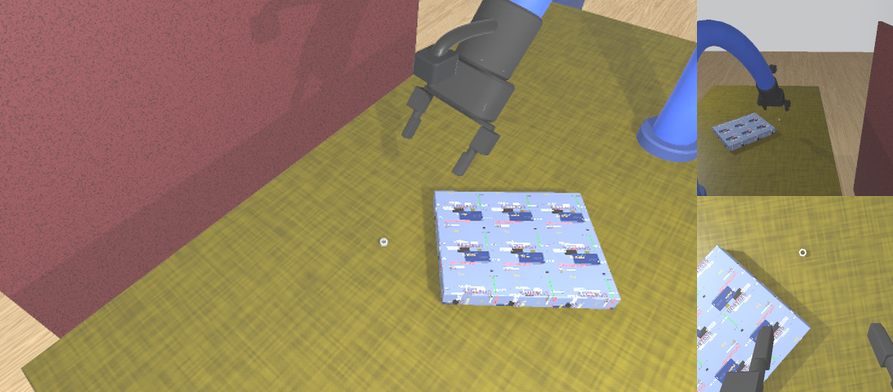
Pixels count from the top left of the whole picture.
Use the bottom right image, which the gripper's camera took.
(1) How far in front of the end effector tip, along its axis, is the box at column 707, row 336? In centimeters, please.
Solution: 5 centimeters ahead.
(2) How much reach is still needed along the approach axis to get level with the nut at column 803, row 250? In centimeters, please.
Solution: 13 centimeters more.
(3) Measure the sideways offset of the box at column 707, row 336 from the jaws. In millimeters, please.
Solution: 134 millimeters to the left.
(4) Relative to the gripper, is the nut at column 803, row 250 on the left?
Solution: Yep
